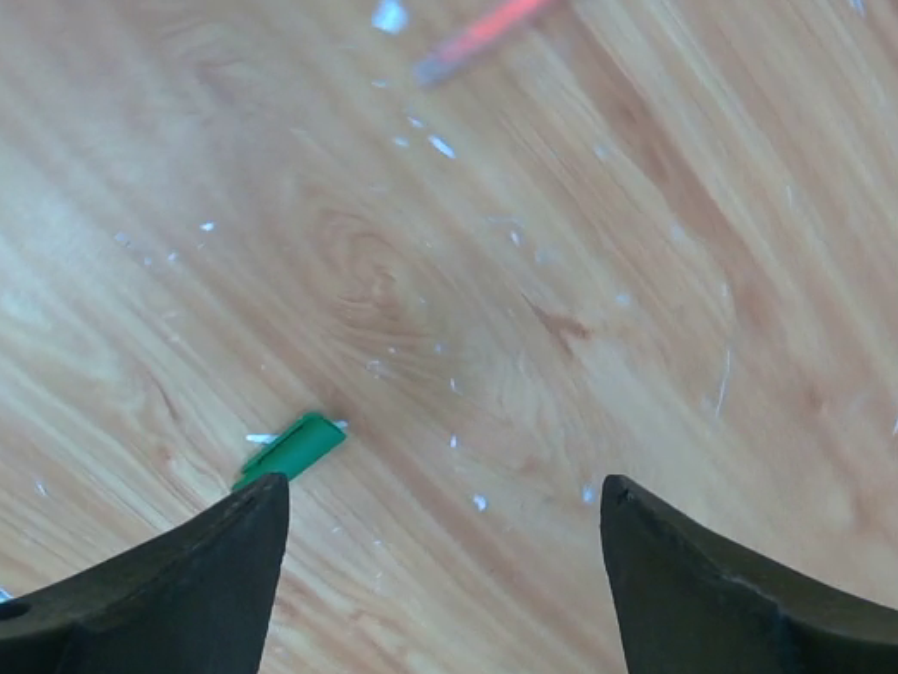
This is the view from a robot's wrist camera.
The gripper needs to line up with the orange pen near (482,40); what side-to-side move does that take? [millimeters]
right by 17 millimeters
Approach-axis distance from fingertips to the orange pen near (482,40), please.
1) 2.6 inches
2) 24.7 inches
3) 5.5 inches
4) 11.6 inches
3
